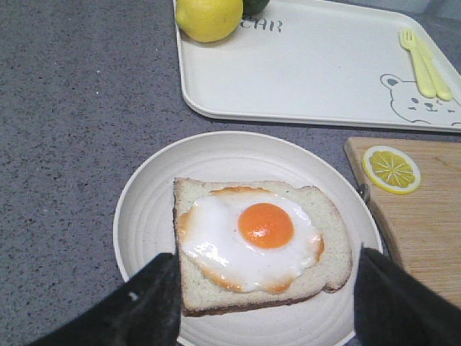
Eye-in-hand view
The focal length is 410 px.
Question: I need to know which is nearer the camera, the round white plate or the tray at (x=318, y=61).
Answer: round white plate

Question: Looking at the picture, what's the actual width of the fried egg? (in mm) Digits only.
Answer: 90

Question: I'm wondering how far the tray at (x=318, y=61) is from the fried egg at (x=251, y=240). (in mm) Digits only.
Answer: 309

